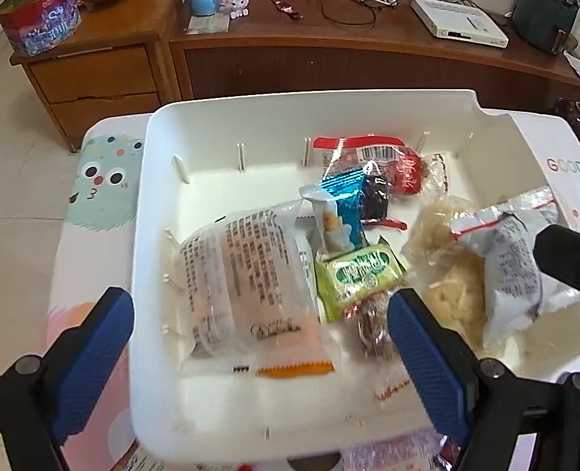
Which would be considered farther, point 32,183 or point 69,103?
point 32,183

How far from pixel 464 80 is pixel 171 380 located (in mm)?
1262

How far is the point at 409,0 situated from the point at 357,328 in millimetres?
1316

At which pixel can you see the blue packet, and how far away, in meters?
(340, 211), 0.256 meters

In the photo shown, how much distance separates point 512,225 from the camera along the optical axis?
210 millimetres

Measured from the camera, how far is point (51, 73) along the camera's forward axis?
79.0cm

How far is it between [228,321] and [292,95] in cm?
16.9

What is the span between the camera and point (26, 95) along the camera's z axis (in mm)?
1285

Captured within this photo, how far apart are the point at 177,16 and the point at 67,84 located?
1.323 ft

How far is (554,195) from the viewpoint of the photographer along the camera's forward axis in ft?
0.747

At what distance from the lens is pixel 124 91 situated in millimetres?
904

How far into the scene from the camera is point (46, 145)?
3.754ft

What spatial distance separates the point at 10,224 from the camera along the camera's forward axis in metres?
0.982

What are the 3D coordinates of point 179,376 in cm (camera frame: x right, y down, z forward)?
(-7.6, 10.2, 23.2)

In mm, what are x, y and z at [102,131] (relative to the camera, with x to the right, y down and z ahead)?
(-208, -114, 346)

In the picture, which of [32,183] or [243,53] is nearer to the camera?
[243,53]

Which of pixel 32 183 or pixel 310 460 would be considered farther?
pixel 32 183

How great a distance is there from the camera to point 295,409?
23.3 cm

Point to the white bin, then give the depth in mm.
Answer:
(166, 130), 256 mm
